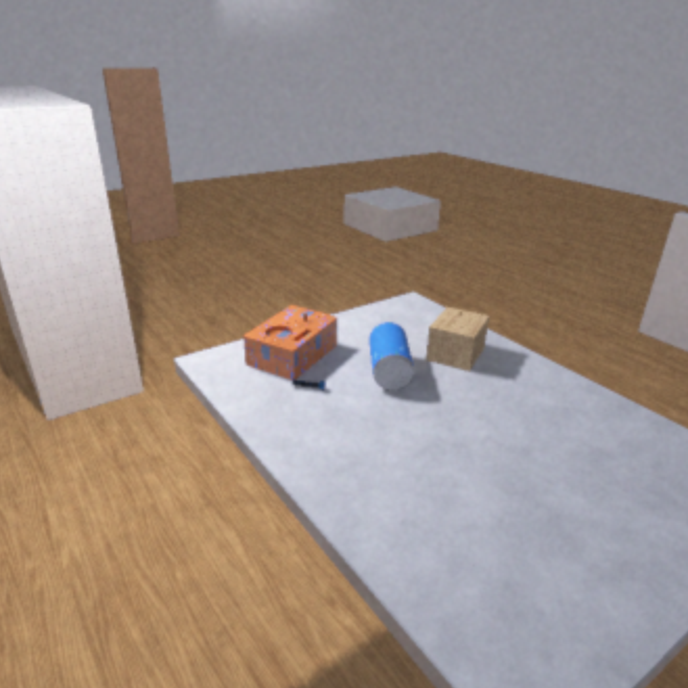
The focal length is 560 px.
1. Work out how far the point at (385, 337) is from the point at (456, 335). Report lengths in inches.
4.8 inches
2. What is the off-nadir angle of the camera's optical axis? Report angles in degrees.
62 degrees
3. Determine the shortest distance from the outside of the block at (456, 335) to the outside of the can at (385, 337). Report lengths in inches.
1.3 inches
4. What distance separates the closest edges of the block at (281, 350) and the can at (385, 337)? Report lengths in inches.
2.6 inches
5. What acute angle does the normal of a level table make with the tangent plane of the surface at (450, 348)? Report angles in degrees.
0 degrees
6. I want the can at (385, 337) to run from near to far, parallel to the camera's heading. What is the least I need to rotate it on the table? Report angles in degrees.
1 degree
